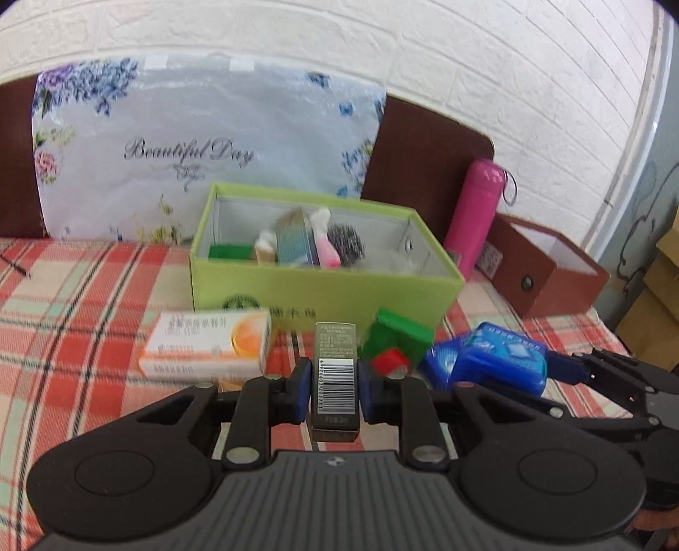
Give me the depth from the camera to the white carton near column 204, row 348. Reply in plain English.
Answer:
In camera coordinates, the white carton near column 204, row 348 has a depth of 24.0 cm.
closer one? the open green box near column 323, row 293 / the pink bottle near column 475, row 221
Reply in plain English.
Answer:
Between the open green box near column 323, row 293 and the pink bottle near column 475, row 221, the one closer to the camera is the open green box.
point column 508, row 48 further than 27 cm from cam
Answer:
yes
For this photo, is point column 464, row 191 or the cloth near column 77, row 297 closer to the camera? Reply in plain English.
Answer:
Of point column 464, row 191 and the cloth near column 77, row 297, the lower depth value goes to the cloth near column 77, row 297.
